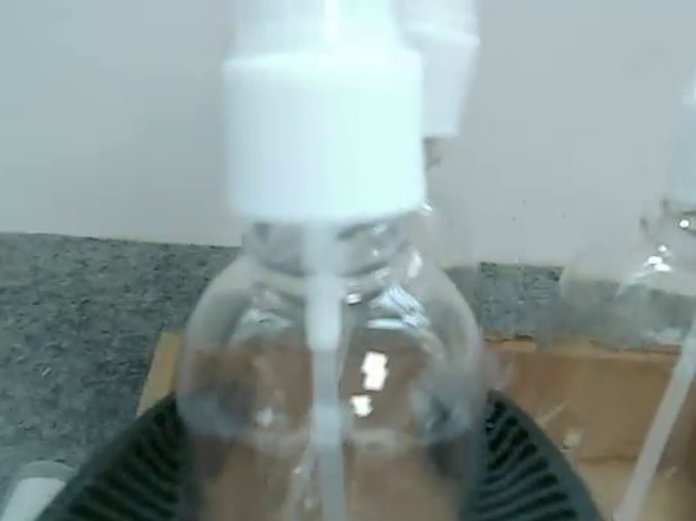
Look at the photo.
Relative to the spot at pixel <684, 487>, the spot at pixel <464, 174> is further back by 0.075 m.
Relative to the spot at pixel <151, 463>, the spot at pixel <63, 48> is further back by 0.136 m.
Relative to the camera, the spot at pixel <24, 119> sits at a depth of 0.246 m.
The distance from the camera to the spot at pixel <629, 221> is 0.269 m.
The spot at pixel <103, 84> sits 0.238 m from the camera.
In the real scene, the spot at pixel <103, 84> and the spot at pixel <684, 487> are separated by 0.223 m, point to point.
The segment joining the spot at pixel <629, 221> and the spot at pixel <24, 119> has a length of 0.234 m.
